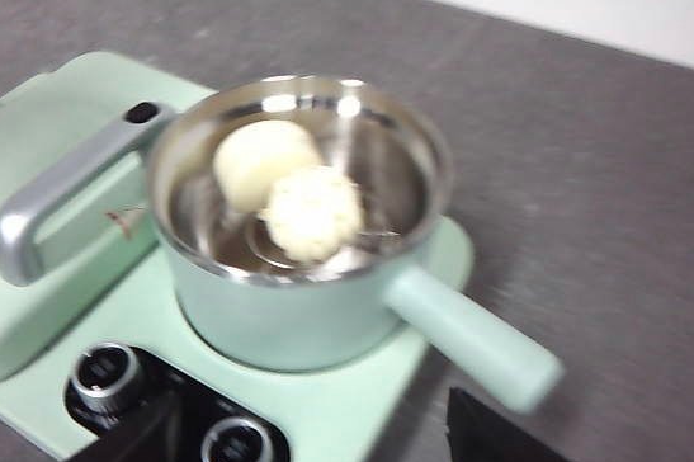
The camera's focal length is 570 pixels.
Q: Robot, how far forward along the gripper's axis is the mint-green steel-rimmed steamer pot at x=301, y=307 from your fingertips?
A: 139 millimeters
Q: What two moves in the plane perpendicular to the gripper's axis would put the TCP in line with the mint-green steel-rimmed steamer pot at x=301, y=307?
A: 5 millimeters left; 40 millimeters down
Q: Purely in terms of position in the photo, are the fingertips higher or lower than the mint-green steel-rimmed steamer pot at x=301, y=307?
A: lower
